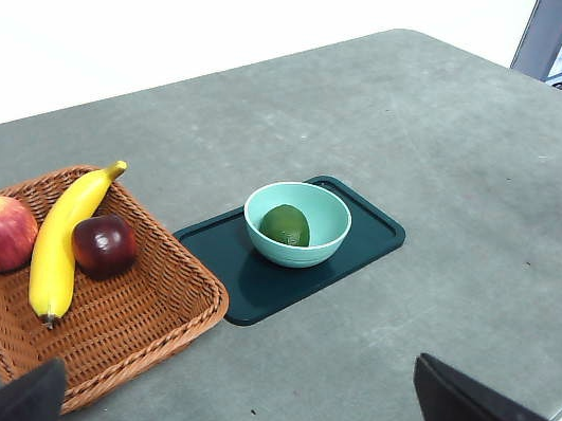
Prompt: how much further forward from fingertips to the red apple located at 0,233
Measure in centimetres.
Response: For the fingertips to be even with the red apple located at 0,233, the arm must advance 35.1 centimetres.

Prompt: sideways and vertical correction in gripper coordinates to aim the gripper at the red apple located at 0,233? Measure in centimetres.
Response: The alignment correction needed for the red apple located at 0,233 in the gripper's frame is 24.1 centimetres to the left and 7.7 centimetres down.

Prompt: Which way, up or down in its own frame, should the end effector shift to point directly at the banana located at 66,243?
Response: To aim directly at the banana located at 66,243, the end effector must shift, in its own frame, down.

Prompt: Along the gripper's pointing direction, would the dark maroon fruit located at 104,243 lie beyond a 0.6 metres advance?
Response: nope

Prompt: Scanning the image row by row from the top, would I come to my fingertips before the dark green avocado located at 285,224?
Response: Nope.

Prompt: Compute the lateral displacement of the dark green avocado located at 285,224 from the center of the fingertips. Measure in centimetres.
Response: To line the gripper up with the dark green avocado located at 285,224, it needs to move 4.8 centimetres to the right.

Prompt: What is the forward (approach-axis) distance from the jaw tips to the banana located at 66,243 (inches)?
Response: The banana located at 66,243 lies ahead of the gripper tips, along the gripper axis, by 14.4 inches.

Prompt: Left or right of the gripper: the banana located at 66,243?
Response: To bring the tool in line with the banana located at 66,243, nudge it left.

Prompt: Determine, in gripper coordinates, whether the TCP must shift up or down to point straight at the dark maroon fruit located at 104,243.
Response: In the end effector's frame, pointing straight at the dark maroon fruit located at 104,243 requires the gripper to move down.

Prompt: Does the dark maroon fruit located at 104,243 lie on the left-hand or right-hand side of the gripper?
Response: With the gripper as reference, the dark maroon fruit located at 104,243 sits to the left.

